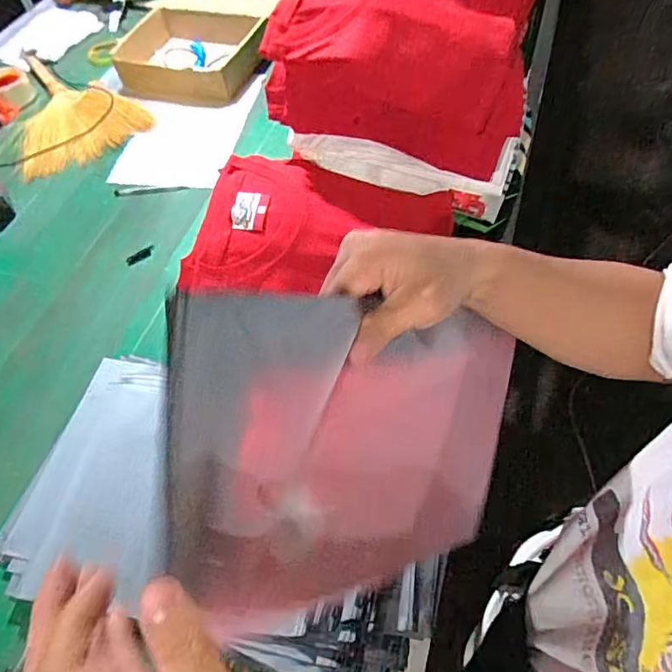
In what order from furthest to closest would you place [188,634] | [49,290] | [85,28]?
[85,28] > [49,290] > [188,634]

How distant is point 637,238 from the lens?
6.921ft

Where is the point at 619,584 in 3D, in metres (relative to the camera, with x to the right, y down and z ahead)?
(0.191, 0.167, 0.349)

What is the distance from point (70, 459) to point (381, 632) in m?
0.408

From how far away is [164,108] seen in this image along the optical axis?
0.995 m

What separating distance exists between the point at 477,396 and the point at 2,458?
1.995 feet

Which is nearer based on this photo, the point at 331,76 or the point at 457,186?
the point at 331,76

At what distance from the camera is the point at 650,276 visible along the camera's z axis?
42.7cm

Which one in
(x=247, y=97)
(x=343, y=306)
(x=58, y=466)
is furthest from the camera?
(x=247, y=97)

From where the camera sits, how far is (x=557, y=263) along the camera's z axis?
1.320ft

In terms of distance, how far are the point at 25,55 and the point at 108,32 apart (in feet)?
0.644

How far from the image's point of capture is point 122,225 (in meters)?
0.870

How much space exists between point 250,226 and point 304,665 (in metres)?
0.434

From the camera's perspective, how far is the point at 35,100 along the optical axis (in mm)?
1067

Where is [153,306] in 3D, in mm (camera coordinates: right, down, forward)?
(-270, -44, 767)

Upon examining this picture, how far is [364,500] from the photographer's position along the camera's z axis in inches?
14.49

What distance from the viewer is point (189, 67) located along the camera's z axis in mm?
1019

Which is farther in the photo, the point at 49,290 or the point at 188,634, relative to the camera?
the point at 49,290

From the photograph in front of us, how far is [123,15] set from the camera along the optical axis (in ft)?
4.072

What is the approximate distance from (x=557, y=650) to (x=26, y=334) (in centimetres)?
77.0

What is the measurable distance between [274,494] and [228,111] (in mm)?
923

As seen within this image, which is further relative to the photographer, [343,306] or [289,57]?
[289,57]

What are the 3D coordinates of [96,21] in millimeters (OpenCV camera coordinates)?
(-560, -734, 1212)
